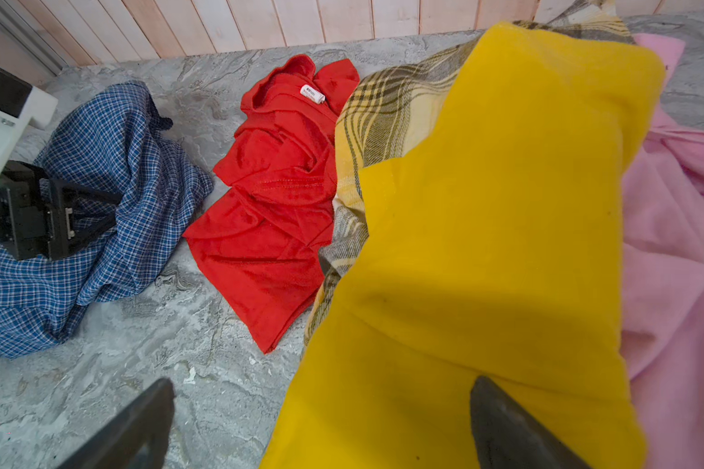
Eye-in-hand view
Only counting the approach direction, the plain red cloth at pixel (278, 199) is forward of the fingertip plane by 8.3 in.
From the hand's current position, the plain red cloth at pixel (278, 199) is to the left.
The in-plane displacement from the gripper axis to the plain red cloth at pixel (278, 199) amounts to 1.5 in left and 1.1 in down.
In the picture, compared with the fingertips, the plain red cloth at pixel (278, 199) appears higher.
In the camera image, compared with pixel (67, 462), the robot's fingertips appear higher.
